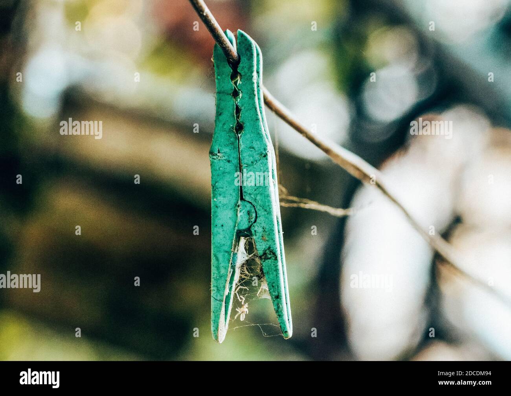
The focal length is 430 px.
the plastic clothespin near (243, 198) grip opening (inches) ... 0.6
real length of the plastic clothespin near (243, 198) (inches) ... 2.9
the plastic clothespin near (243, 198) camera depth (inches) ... 4.1
